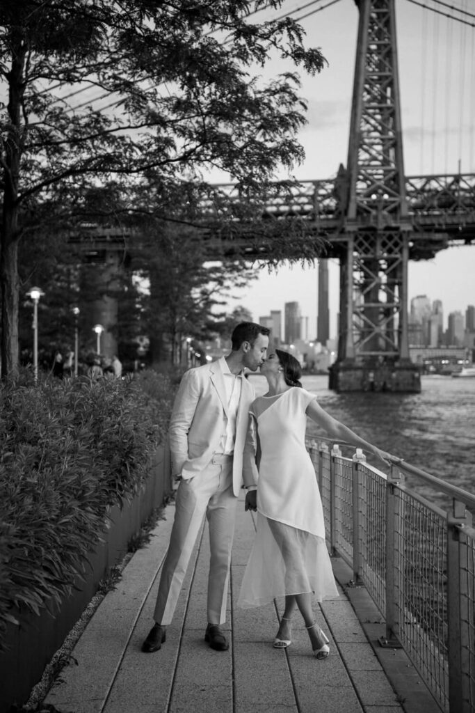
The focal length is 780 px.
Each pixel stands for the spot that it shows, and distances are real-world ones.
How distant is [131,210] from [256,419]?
844cm

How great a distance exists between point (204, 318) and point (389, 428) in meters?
11.9

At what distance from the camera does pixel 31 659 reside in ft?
13.0

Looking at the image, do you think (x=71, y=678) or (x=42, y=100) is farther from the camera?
(x=42, y=100)

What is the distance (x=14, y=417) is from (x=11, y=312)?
6.27 meters

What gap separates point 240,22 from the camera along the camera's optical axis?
8.66 m

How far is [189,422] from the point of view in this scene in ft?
16.6

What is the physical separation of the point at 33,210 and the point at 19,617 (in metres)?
10.5

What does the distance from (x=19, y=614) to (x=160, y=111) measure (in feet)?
31.8

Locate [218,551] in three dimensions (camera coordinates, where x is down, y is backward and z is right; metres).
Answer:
(1.24, -4.98, -0.12)

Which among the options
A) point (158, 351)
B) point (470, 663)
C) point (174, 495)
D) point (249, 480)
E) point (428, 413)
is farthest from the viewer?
point (428, 413)

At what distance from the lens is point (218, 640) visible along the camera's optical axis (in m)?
4.89

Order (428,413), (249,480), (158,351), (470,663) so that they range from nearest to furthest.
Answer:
(470,663), (249,480), (158,351), (428,413)

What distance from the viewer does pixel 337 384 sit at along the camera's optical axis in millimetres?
78000

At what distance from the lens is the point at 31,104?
41.2 feet

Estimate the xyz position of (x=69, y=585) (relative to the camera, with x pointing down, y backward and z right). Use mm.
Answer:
(1211, -4129, -886)

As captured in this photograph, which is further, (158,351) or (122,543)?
(158,351)

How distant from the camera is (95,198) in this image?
13102 millimetres

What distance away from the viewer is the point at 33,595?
3281 millimetres

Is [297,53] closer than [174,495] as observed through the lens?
Yes

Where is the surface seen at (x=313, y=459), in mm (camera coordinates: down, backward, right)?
(1342, -10156, 985)

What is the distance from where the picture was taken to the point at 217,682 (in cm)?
436

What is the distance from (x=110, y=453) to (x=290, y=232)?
7341mm
